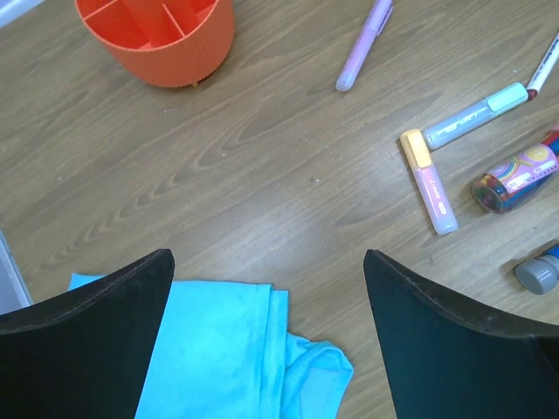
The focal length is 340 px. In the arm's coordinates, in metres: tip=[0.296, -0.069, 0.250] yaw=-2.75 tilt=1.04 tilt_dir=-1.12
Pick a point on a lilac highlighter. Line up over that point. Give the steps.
Lilac highlighter: at (412, 140)
Spot straight below the gripper: (298, 264)
Offset right in the image ≈ 0.125 m
Offset up in the image ≈ 0.130 m
Image right, in the arm's axes = (cos(yaw), sin(yaw)) = (cos(-2.75), sin(-2.75)) = (-0.924, -0.382)
Image up, in the arm's axes = (-sin(yaw), cos(yaw)) = (0.382, -0.924)
Move = offset right × image right + offset up × image up = 0.125 × (-0.924, -0.382) + 0.130 × (0.382, -0.924) = (-0.066, -0.168) m
Goal = tip + move = (0.296, -0.069) + (-0.066, -0.168) = (0.230, -0.237) m
Distance to move = √((-0.066)² + (-0.168)²) = 0.180 m
Lined up already (within 0.02 m)? 0.180 ≥ 0.02, so no
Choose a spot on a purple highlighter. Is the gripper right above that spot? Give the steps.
Purple highlighter: at (379, 15)
Spot straight below the gripper: (298, 264)
Offset right in the image ≈ 0.097 m
Offset up in the image ≈ 0.277 m
Image right, in the arm's axes = (cos(yaw), sin(yaw)) = (cos(-2.75), sin(-2.75)) = (-0.924, -0.382)
Image up, in the arm's axes = (-sin(yaw), cos(yaw)) = (0.382, -0.924)
Move = offset right × image right + offset up × image up = 0.097 × (-0.924, -0.382) + 0.277 × (0.382, -0.924) = (0.016, -0.293) m
Goal = tip + move = (0.296, -0.069) + (0.016, -0.293) = (0.312, -0.362) m
Distance to move = √(0.016² + (-0.293)²) = 0.293 m
Lined up (within 0.02 m)? 0.293 ≥ 0.02, so no
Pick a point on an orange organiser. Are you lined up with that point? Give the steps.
Orange organiser: at (183, 51)
Spot straight below the gripper: (298, 264)
Offset right in the image ≈ -0.105 m
Offset up in the image ≈ 0.206 m
Image right, in the arm's axes = (cos(yaw), sin(yaw)) = (cos(-2.75), sin(-2.75)) = (-0.924, -0.382)
Image up, in the arm's axes = (-sin(yaw), cos(yaw)) = (0.382, -0.924)
Move = offset right × image right + offset up × image up = -0.105 × (-0.924, -0.382) + 0.206 × (0.382, -0.924) = (0.176, -0.150) m
Goal = tip + move = (0.296, -0.069) + (0.176, -0.150) = (0.472, -0.219) m
Distance to move = √(0.176² + (-0.150)²) = 0.231 m
Lined up (within 0.02 m)? 0.231 ≥ 0.02, so no
